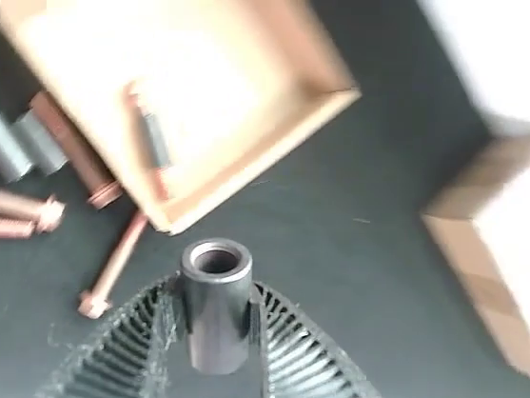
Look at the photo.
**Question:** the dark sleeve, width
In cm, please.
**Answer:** 1.9 centimeters

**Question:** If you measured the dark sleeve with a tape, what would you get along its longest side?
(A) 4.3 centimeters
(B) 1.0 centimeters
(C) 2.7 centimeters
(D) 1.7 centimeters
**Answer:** A

